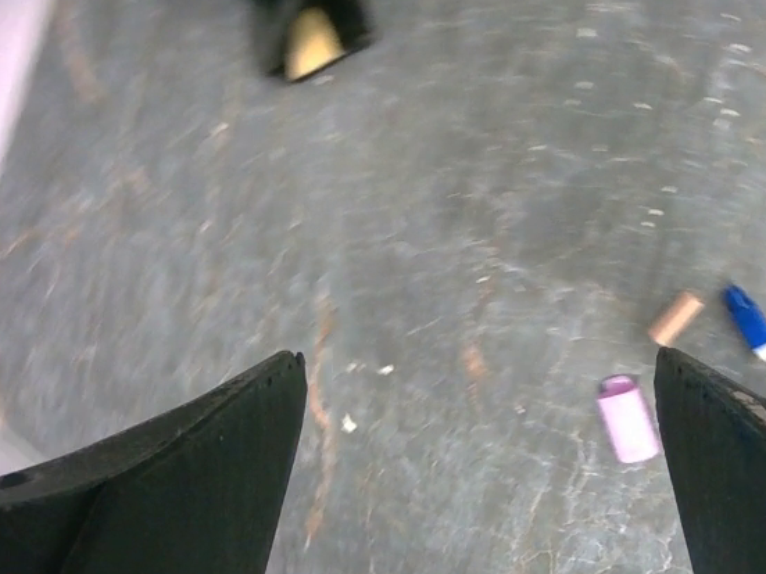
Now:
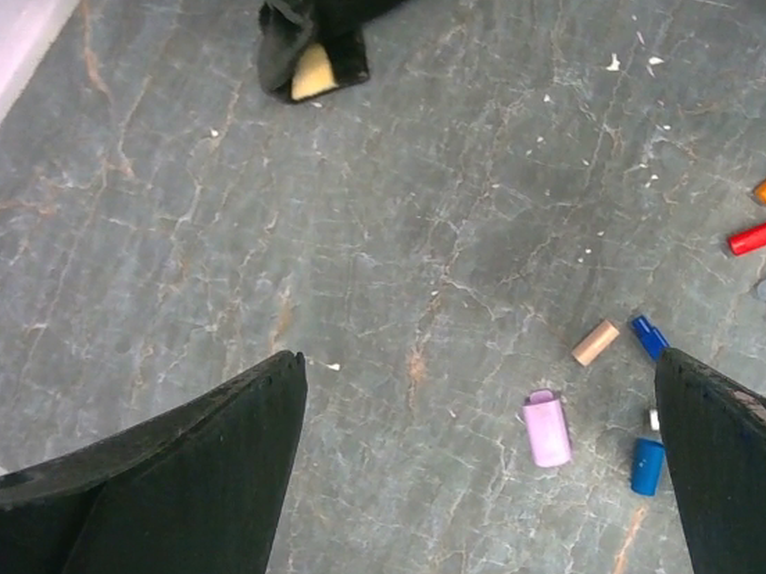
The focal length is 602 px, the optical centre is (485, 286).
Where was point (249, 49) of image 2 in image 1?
[239, 26]
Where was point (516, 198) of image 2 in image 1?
[565, 160]
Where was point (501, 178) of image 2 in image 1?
[544, 137]
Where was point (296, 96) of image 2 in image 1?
[295, 75]
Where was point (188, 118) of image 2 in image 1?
[190, 114]
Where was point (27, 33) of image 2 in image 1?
[12, 46]
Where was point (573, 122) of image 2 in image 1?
[623, 58]
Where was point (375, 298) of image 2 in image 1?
[419, 291]
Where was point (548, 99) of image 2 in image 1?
[590, 33]
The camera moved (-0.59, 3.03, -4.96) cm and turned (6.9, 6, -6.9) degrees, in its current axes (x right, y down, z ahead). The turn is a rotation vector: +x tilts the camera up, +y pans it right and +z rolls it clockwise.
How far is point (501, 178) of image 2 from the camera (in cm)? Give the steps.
In image 1: (544, 137)
Lens distortion: small
Without the rotation = (544, 137) rotated by (-6.9, -6, 6.9) degrees = (493, 217)
Disparity in y = 217 − 178 = 39 px
Pixels from centre = 217 − 286 = -69 px
Depth = (focal length × move down − pixels from centre × move ahead) ÷ disparity = (602 × 3.03 − (-69) × (-4.96)) ÷ 39 = (1824.06 − 342.24) ÷ 39 = 1481.82 ÷ 39 = 38.0 cm
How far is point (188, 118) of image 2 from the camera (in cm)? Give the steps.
In image 1: (190, 114)
Lens distortion: small
Without the rotation = (190, 114) rotated by (-6.9, -6, 6.9) degrees = (138, 144)
Disparity in x = 138 − 188 = -50 px
Pixels from centre = 138 − 485 = -347 px
Depth = (focal length × move right − pixels from centre × move ahead) ÷ disparity = (602 × (-0.59) − (-347) × (-4.96)) ÷ (-50) = (-355.18 − 1721.12) ÷ (-50) = -2076.3 ÷ (-50) = 41.5 cm
